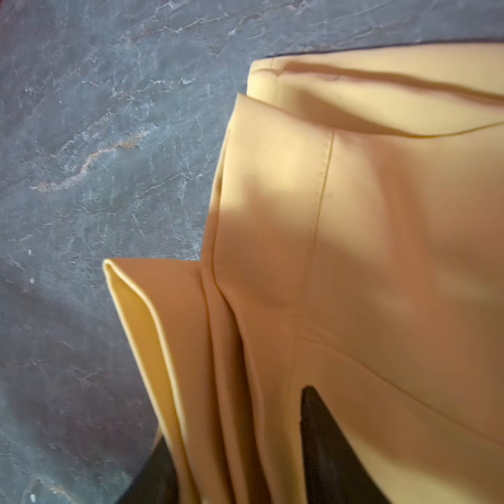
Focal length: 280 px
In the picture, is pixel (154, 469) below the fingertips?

Yes.

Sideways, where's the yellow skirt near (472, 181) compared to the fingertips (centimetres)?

Something like 8.6 cm right.

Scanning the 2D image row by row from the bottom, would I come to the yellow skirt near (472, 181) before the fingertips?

No.

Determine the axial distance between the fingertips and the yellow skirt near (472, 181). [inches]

1.7 in from the fingertips.

